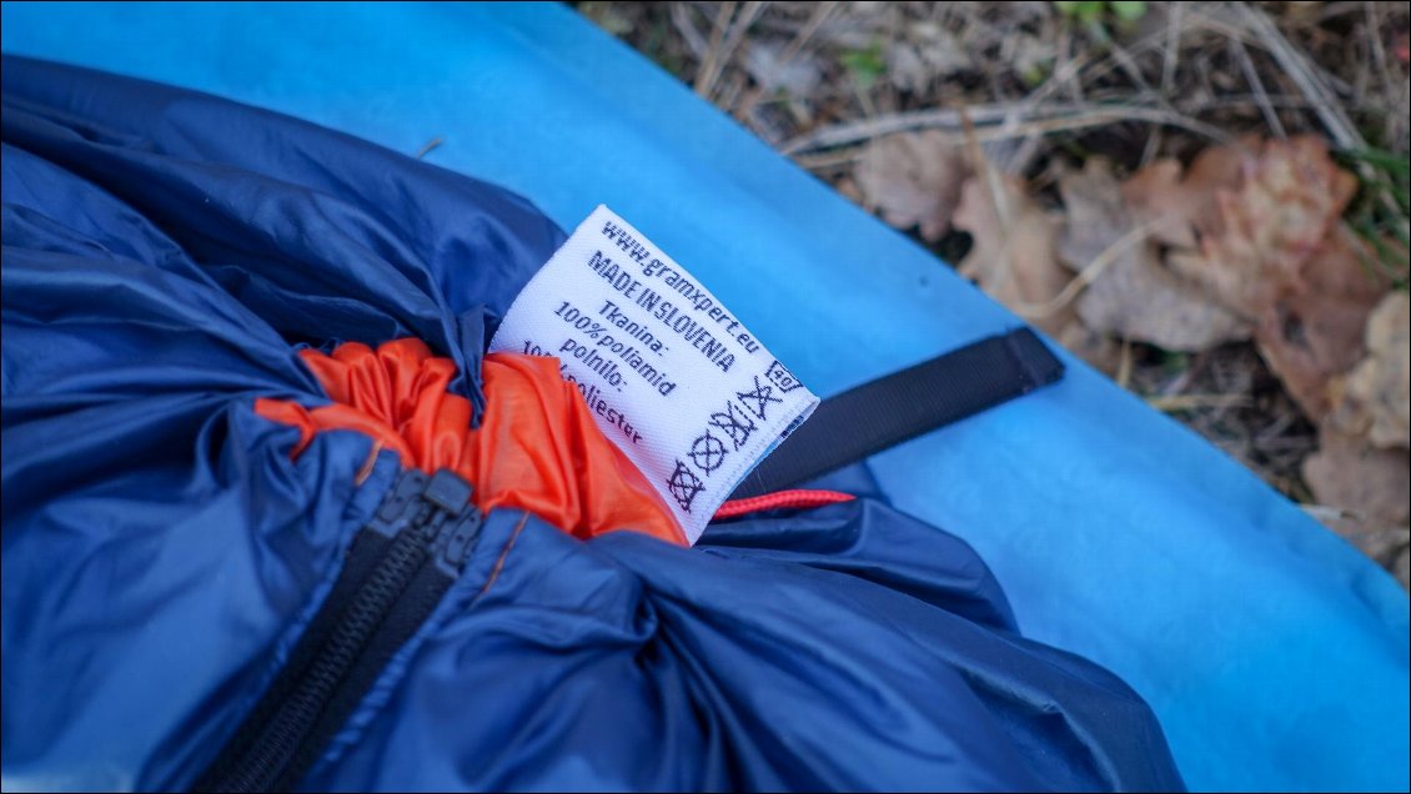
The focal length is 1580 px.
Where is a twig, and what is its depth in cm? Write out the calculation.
Pixel: (992, 116)
Edge pixels: (781, 150), (1225, 132)
Size in pixels = sqrt((1225 - 781)^2 + (150 - 132)^2) = 444 px
True size: about 9.4 cm
Distance = focal length * true size / size in pixels = 1580 * 9.4 / 444 = 33.5 cm
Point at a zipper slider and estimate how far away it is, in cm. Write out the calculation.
Pixel: (432, 514)
Edge pixels: (391, 491), (475, 542)
Size in pixels = sqrt((475 - 391)^2 + (542 - 491)^2) = 98 px
True size: about 1.2 cm
Distance = focal length * true size / size in pixels = 1580 * 1.2 / 98 = 19.3 cm
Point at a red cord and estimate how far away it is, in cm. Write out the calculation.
Pixel: (781, 502)
Edge pixels: (716, 511), (855, 497)
Size in pixels = sqrt((855 - 716)^2 + (511 - 497)^2) = 140 px
True size: about 2.1 cm
Distance = focal length * true size / size in pixels = 1580 * 2.1 / 140 = 23.7 cm
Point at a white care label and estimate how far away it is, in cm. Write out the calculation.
Pixel: (657, 365)
Edge pixels: (555, 254), (752, 466)
Size in pixels = sqrt((752 - 555)^2 + (466 - 254)^2) = 289 px
True size: about 4.0 cm
Distance = focal length * true size / size in pixels = 1580 * 4.0 / 289 = 21.9 cm
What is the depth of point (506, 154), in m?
0.28
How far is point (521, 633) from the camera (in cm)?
19.7
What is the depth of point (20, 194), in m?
0.22
